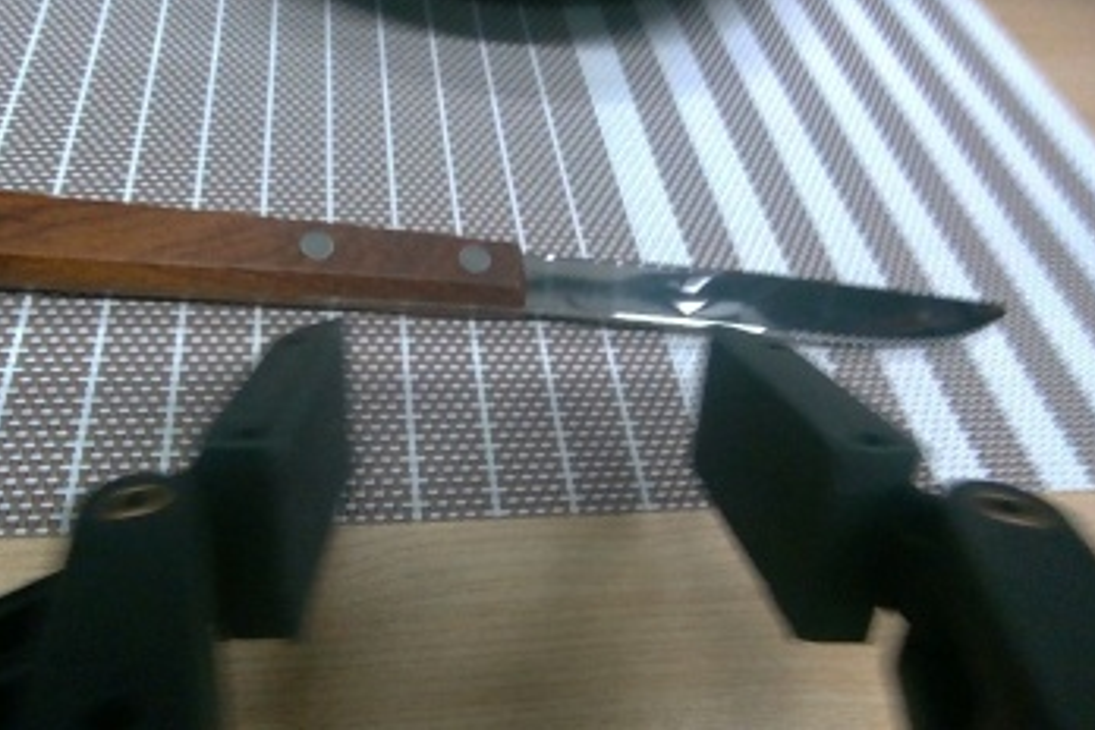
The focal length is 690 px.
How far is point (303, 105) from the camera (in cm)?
15.2
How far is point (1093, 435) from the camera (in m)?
0.14
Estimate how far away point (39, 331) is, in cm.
11.4
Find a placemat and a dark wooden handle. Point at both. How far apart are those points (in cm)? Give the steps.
Placemat: at (788, 124), depth ≈ 17.5 cm
Dark wooden handle: at (14, 240), depth ≈ 11.3 cm
Gap in the image plane ≈ 16.3 cm
Depth gap = 17.5 - 11.3 = 6.2 cm
Total distance = √(gap in the image plane² + depth gap²) = √(16.3² + 6.2²) = 17.4 cm
